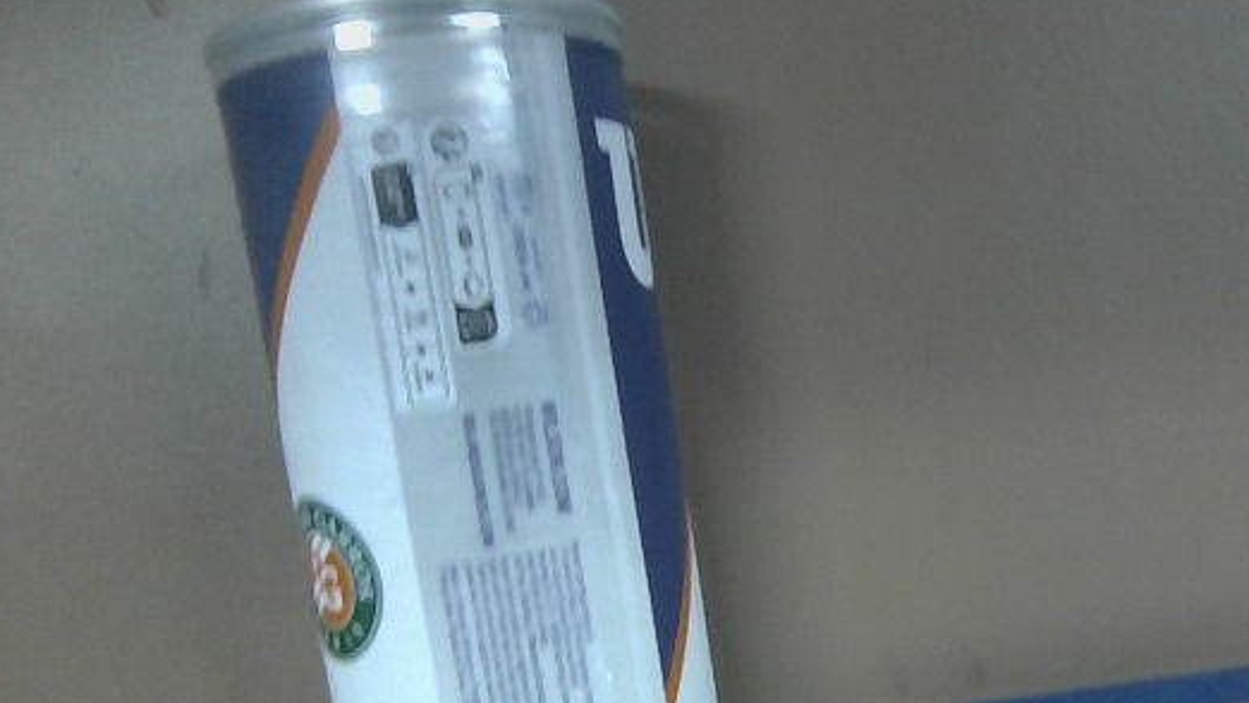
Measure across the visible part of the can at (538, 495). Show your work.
True size ≈ 6.7 cm
Edges: (303, 530), (681, 474)
Apparent size = √((681 - 303)² + (530 - 474)²) = 382 px
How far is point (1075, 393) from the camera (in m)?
0.265
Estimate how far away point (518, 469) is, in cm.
18.3
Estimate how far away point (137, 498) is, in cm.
25.2
